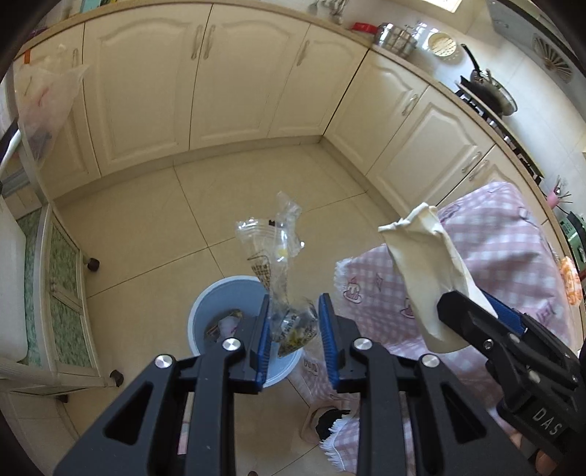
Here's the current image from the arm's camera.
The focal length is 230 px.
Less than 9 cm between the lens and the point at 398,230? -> No
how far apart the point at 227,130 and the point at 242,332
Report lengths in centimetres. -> 105.5
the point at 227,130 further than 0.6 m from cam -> Yes
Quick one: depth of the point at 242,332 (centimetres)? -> 8.8
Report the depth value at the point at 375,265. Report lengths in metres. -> 0.381
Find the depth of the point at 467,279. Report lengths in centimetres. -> 10.2
